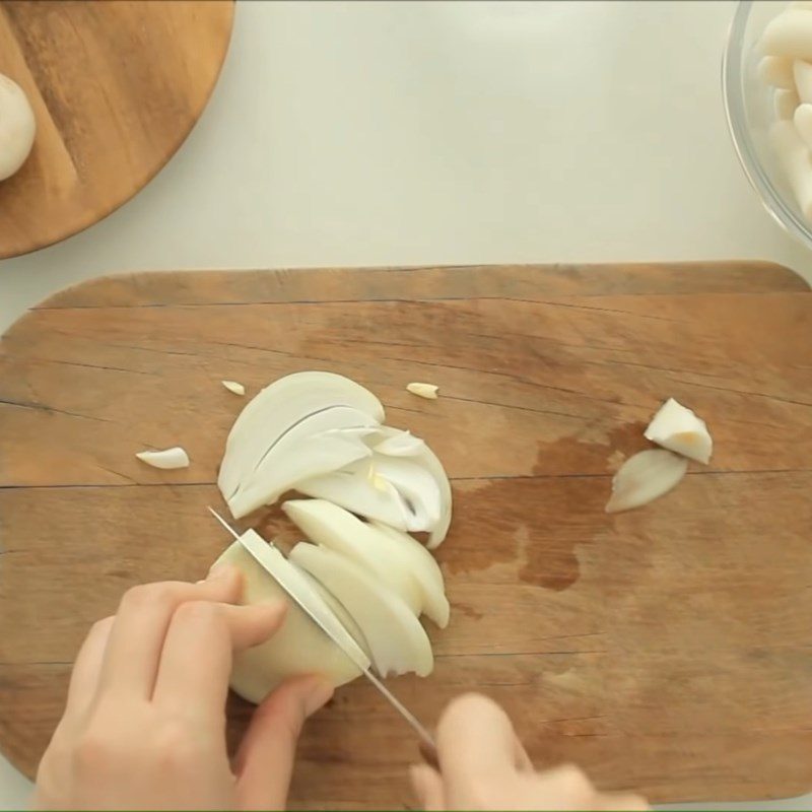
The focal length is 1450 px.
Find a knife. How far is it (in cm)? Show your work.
Pixel: (349, 652)
Edges: (211, 508), (436, 763)
Apparent span = sqrt((436 - 211)**2 + (763 - 508)**2) = 340 px
True span ~ 14.5 cm
Distance = focal length * true span / apparent span = 1450 * 14.5 / 340 = 61.8 cm
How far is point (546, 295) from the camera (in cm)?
66.3
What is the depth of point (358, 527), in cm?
62.6
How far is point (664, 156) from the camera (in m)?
0.715
